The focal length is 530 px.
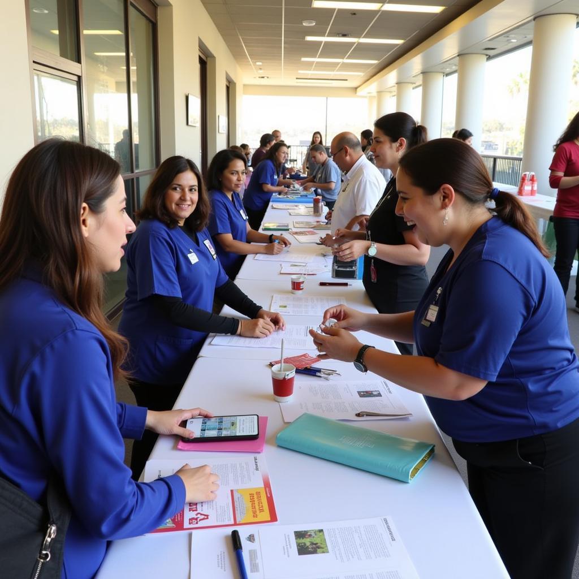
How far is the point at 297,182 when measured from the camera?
8.63 m

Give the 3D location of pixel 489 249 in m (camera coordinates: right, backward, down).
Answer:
(0.42, -1.12, -0.08)

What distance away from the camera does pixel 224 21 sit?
8602 millimetres

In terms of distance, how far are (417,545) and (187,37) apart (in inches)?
275

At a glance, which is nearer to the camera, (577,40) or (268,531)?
(268,531)

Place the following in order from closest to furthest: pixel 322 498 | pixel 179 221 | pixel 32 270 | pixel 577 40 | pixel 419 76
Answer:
pixel 32 270 < pixel 322 498 < pixel 179 221 < pixel 577 40 < pixel 419 76

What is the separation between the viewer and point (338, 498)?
3.51 ft

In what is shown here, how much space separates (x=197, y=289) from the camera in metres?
2.06

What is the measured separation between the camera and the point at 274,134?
11.0m

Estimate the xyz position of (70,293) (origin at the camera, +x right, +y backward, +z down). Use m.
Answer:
(-0.37, -0.89, 0.01)

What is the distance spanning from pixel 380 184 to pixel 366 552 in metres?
2.76

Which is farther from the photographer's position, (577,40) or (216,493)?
(577,40)

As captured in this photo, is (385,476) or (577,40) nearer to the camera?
(385,476)

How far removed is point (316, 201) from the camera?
17.8 ft

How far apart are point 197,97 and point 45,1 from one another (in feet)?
14.9

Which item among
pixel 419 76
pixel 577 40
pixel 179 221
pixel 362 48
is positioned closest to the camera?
pixel 179 221

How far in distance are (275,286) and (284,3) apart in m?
6.08

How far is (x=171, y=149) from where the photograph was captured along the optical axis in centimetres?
612

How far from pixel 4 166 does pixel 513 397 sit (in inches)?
94.1

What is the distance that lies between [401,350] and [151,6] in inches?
193

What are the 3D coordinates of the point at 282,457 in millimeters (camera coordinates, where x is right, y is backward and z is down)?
(-15, -1207, 382)

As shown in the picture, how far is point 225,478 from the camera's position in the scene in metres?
1.12

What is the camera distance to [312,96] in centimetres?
1816
